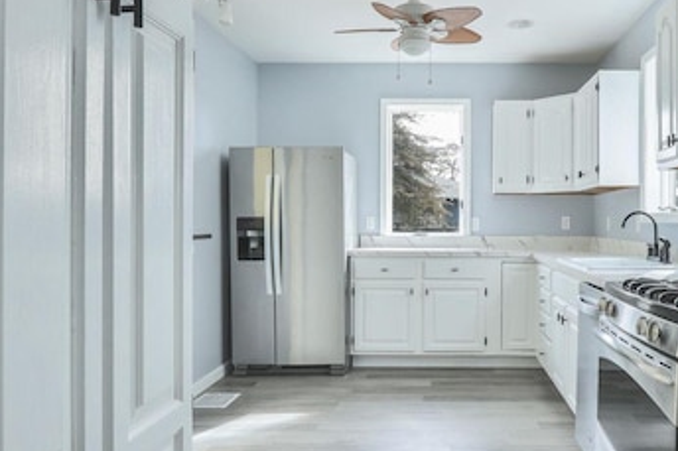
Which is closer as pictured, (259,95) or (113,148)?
(113,148)

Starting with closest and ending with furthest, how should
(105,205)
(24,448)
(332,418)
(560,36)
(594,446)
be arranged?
(24,448) < (105,205) < (594,446) < (332,418) < (560,36)

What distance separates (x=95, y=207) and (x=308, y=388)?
3.77m

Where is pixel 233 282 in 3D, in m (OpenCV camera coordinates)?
(-0.76, 0.43, 5.19)

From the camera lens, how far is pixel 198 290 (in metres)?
4.71

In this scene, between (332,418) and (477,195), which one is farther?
(477,195)

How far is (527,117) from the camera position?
5250 millimetres

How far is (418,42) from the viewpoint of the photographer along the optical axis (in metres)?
3.81

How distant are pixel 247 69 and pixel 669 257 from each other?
3.71 m

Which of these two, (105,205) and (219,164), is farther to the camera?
(219,164)

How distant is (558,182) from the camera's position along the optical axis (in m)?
4.92

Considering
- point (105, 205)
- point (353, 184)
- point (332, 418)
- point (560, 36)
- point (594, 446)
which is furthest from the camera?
point (353, 184)

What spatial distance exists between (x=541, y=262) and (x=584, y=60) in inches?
74.5

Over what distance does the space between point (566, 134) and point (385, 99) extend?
5.39ft

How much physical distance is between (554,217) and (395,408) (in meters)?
2.44

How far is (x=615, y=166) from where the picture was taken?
4.07m

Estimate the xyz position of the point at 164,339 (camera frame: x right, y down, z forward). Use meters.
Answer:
(-0.31, 0.21, 1.29)

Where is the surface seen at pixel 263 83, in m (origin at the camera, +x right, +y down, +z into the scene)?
(-0.61, -1.21, 5.95)

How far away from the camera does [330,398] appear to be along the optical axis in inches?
171

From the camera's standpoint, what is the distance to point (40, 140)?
3.10 ft

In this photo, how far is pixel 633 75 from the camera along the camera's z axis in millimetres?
4050

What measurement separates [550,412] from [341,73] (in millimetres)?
3374

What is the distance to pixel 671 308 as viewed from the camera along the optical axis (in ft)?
5.33
